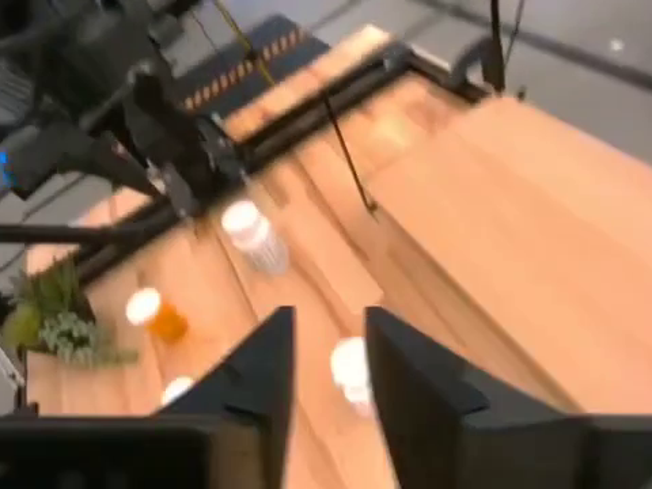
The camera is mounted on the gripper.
Prompt: Given point (82,205) and point (258,368), return the one farther from the camera.
Response: point (82,205)

Prompt: How far into the scene is point (529,220), counting from the camera in mm? A rough figure will do. Just the number.
Response: 435

Prompt: How far away does point (436,29) sit from the point where this was shot in mm? A rough figure will do. Just the number.
Response: 2327

